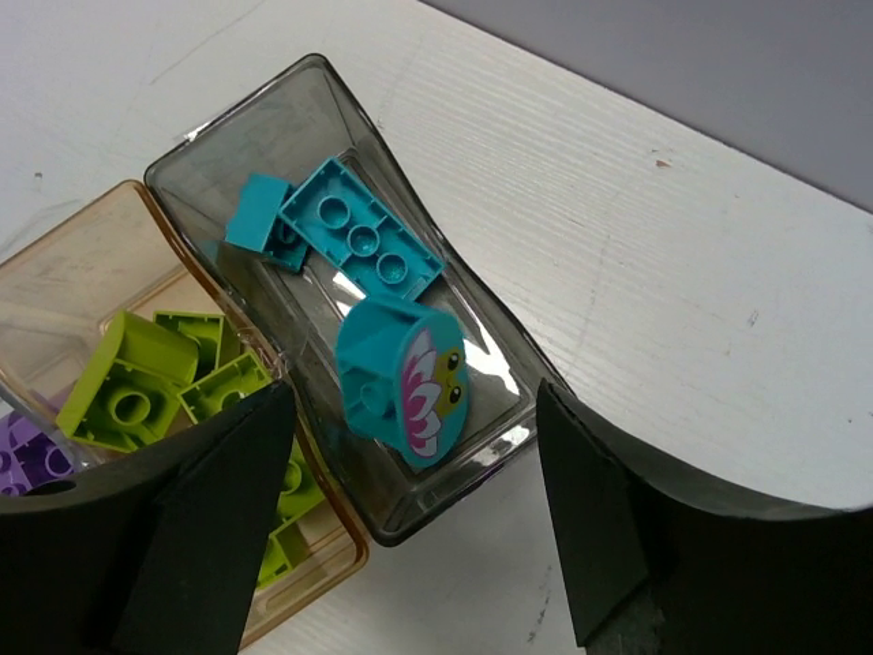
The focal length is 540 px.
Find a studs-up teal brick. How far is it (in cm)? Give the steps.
Location: (255, 228)
Endpoints: (261, 252), (291, 185)
Span in the image = sqrt((291 - 261)**2 + (252 - 185)**2) = 73 px
Real span ~ 3.1 cm
Depth = focal length * real span / span in the image = 540 * 3.1 / 73 = 22.9 cm
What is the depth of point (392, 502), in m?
0.193
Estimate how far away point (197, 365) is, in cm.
21.6
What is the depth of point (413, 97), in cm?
25.8
